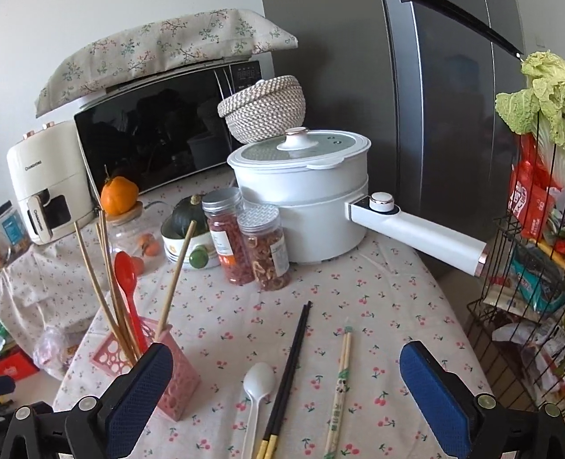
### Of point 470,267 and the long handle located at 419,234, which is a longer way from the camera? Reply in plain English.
Farther: the long handle located at 419,234

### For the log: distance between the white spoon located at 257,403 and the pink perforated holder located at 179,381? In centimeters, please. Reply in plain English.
Estimated: 8.8 cm.

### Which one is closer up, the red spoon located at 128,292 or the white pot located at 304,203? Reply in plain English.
The red spoon is the nearer one.

